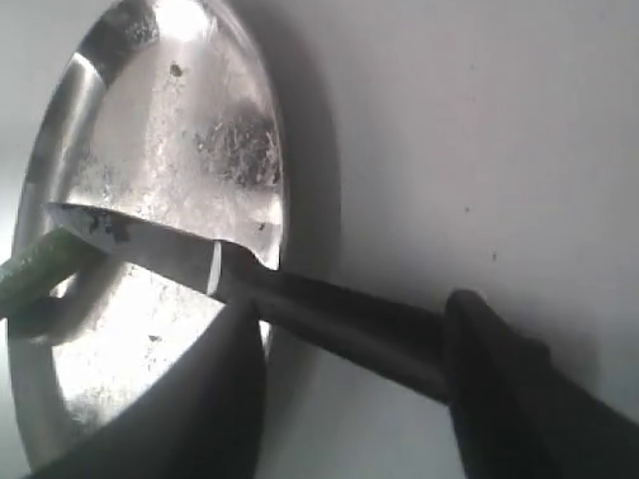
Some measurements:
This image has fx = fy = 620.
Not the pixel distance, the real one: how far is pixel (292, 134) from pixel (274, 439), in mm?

109

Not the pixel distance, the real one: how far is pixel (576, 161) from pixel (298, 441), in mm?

125

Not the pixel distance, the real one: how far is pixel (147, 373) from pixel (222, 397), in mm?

189

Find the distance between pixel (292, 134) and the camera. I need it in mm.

235

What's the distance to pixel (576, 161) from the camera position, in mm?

156

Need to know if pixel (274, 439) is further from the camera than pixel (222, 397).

yes

